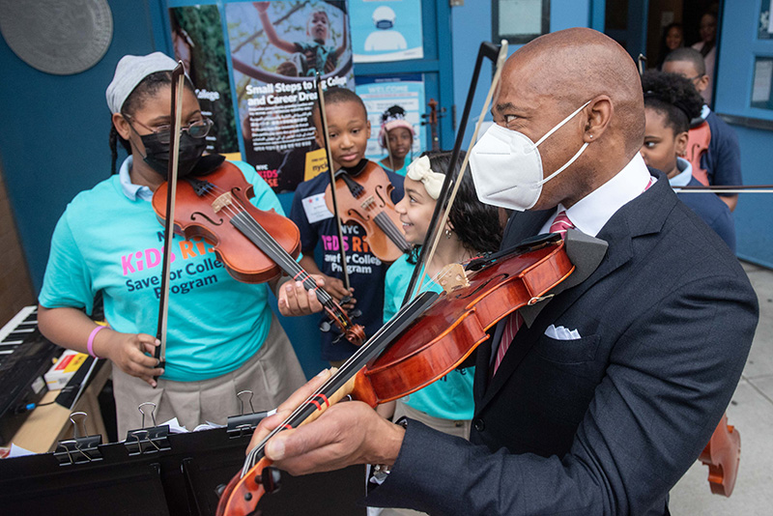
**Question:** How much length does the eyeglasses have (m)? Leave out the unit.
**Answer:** 0.15

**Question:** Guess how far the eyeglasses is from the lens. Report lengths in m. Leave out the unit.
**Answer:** 1.36

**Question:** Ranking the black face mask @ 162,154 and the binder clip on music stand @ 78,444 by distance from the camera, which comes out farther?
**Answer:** black face mask

